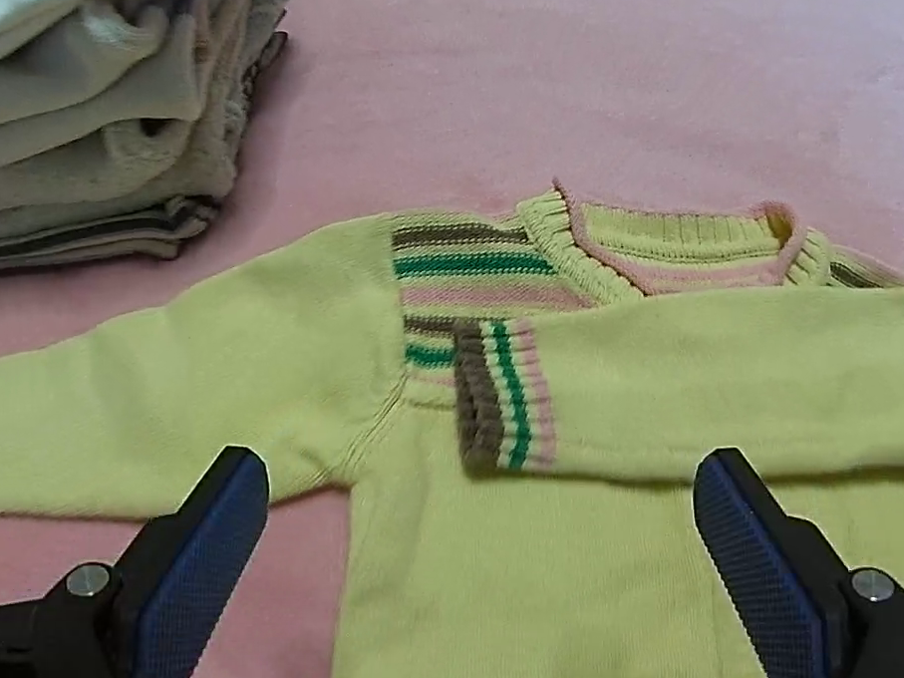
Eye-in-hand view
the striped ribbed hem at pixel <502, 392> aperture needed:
3.7 centimeters
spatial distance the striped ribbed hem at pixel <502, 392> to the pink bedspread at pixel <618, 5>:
36.1 centimeters
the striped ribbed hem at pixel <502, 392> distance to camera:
24.5 centimeters
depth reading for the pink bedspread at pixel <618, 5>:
45.2 centimeters
